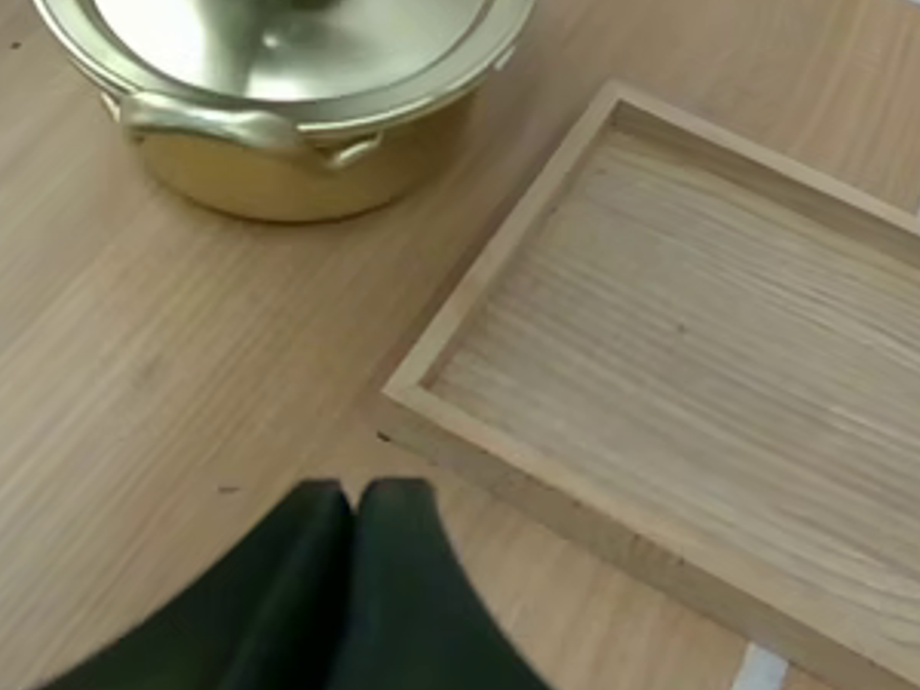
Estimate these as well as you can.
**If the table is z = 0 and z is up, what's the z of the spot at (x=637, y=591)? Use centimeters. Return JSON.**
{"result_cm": 0}

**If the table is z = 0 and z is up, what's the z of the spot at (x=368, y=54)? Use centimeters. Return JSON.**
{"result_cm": 7}

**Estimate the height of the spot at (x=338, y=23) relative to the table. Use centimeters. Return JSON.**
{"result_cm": 7}

